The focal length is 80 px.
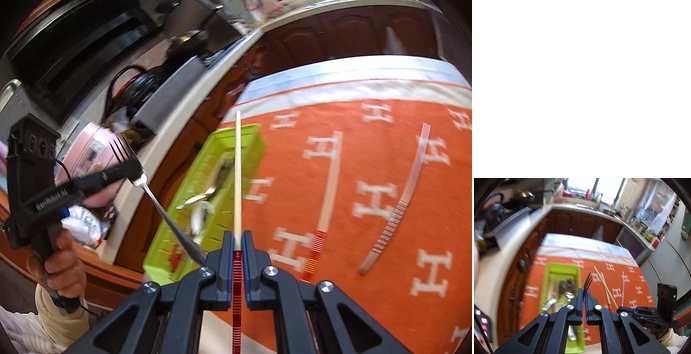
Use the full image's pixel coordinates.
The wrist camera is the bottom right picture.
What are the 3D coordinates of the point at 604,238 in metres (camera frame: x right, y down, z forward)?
(0.379, -0.522, 1.267)

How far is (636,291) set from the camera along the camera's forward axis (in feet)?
1.221

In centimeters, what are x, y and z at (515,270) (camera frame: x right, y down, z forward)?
(-32.2, 0.4, 31.2)

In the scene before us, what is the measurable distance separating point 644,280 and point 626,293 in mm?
240

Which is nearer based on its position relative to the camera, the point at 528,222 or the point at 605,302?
the point at 605,302

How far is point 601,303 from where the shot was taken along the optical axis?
29.5cm

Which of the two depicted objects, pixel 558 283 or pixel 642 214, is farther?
pixel 642 214

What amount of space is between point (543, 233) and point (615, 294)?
0.838 meters

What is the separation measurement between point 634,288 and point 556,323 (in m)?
0.457

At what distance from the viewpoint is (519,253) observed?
1.077 feet

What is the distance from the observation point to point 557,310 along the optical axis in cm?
22.1

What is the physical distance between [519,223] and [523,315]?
43.6cm

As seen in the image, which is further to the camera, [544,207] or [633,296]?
[544,207]

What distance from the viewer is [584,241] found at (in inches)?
20.97

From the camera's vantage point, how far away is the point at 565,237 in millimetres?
511

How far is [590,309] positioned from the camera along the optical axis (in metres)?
0.077

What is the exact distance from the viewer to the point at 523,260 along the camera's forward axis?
385mm
